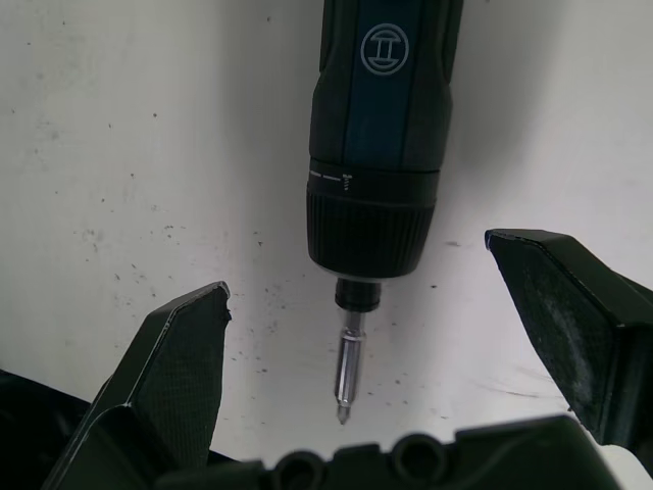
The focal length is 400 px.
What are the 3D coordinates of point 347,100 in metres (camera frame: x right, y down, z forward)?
(0.005, -0.037, 0.102)

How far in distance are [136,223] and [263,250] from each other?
0.060 m

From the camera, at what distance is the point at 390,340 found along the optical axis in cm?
15.5

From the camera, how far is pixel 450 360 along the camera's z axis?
151 millimetres

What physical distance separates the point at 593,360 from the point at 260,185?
0.384 feet

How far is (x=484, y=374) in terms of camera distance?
0.487 ft

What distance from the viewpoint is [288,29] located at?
0.132 metres

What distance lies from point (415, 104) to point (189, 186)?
0.323 feet

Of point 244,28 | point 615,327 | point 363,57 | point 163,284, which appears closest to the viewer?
point 615,327

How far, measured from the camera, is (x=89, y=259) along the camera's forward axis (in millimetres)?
185

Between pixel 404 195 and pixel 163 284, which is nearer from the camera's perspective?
pixel 404 195

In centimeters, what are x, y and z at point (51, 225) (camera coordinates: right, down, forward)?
(-13.0, -0.9, 18.4)

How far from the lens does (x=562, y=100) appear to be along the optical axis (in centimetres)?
11.8

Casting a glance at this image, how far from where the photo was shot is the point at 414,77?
0.319ft

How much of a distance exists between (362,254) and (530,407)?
0.094 m

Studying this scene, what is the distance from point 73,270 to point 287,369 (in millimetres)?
114

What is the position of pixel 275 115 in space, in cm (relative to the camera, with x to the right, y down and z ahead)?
(-1.9, -4.5, 14.1)

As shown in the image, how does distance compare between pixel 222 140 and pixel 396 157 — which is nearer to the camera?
pixel 396 157

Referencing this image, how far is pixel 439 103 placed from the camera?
0.332 ft

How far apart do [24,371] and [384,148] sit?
238 millimetres

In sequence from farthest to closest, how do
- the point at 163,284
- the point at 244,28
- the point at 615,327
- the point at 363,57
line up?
the point at 163,284 → the point at 244,28 → the point at 363,57 → the point at 615,327

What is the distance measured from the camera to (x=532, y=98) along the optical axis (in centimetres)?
12.0

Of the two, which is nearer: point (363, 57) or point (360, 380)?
point (363, 57)
